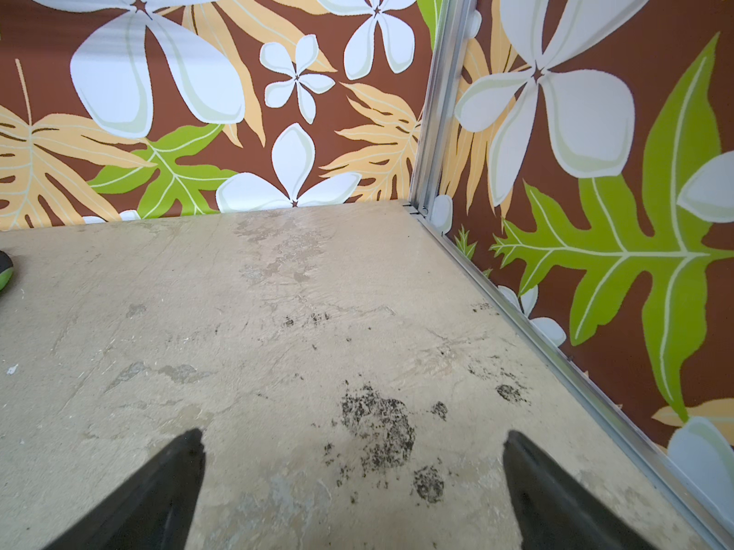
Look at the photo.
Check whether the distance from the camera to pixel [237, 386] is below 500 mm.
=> yes
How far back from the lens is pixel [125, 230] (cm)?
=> Approximately 37.1 cm.
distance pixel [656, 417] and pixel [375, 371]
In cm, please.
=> I get 24.0 cm.
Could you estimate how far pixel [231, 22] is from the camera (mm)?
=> Its depth is about 355 mm.
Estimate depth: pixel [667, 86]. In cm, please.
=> Roughly 24.2 cm.
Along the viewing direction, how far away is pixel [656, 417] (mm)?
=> Approximately 277 mm.
